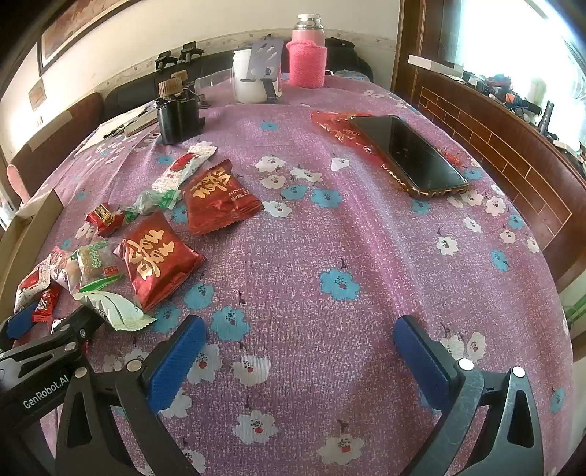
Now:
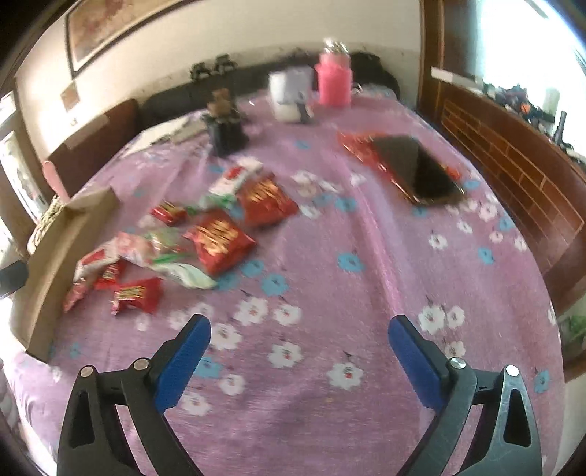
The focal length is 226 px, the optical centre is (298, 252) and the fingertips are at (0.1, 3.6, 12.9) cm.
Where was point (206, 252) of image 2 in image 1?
[137, 275]
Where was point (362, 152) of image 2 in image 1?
[342, 133]
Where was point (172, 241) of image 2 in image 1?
[100, 261]
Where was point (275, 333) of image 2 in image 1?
[236, 397]
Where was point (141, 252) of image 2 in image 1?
[70, 275]
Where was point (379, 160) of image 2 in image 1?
[364, 142]
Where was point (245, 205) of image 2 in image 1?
[190, 204]
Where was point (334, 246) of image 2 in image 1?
[314, 259]
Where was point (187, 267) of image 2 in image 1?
[113, 298]
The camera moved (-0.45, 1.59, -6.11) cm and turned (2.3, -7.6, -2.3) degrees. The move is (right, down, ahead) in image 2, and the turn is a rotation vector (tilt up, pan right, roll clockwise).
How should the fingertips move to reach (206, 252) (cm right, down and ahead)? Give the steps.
Match in image 1: (137, 275)
Lens distortion: too large to triangulate
Estimated depth ≈ 18.9 cm
Right of the camera ≈ -8.2 cm
Down from the camera ≈ 0.0 cm
From the fingertips = (right, down, depth) - fingertips = (-8.2, 0.0, 18.9) - (0.1, 3.6, 12.9) = (-8.3, -3.6, 6.0) cm
Between the fingers? no
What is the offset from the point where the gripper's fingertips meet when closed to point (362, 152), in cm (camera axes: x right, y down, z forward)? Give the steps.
Match in image 1: (342, 133)
Lens distortion: too large to triangulate
Estimated depth ≈ 28.6 cm
Right of the camera ≈ 8.9 cm
Down from the camera ≈ -14.0 cm
From the fingertips = (right, down, depth) - fingertips = (8.9, -14.0, 28.6) - (0.1, 3.6, 12.9) = (8.8, -17.6, 15.7) cm
Between the fingers? no
